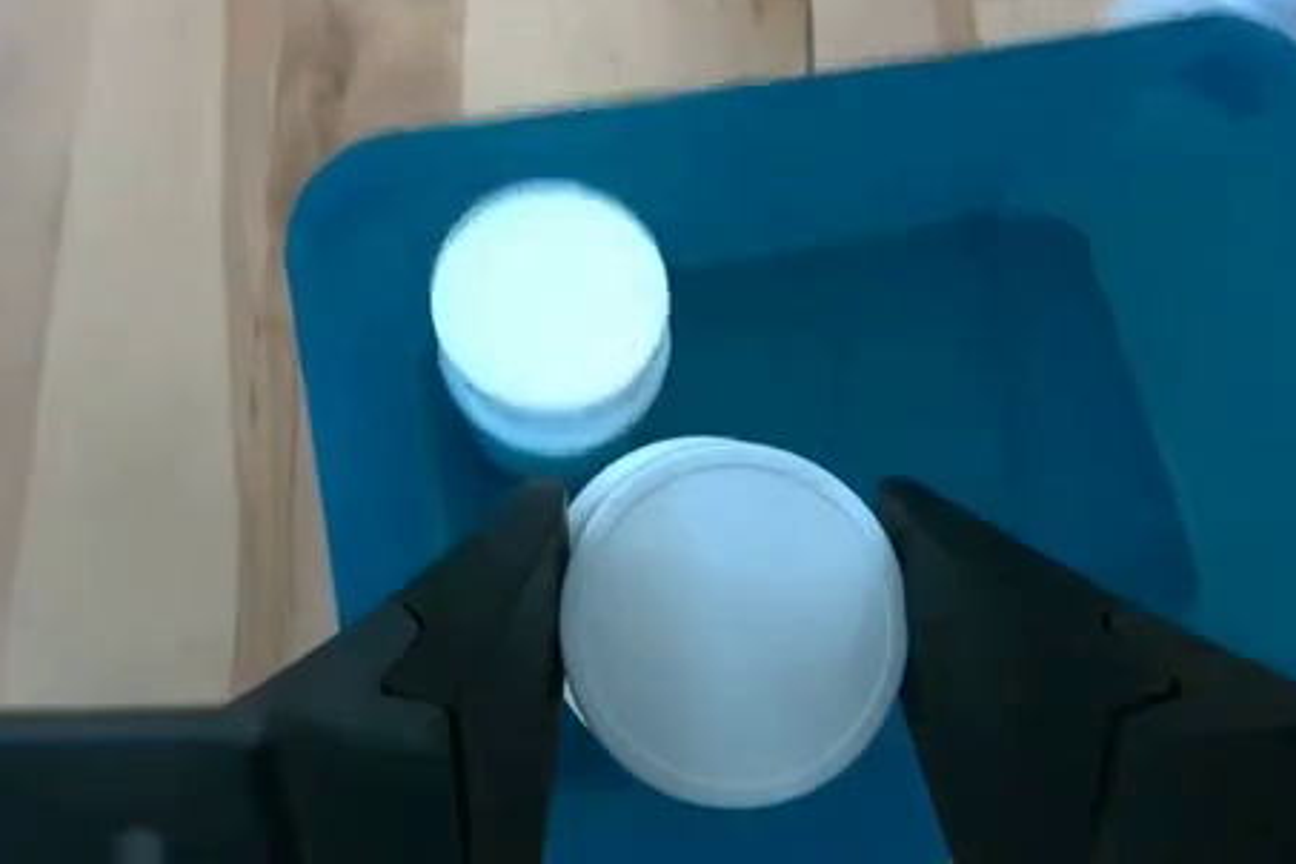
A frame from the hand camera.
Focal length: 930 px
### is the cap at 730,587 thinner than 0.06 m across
Yes

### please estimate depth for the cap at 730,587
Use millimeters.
About 90 mm

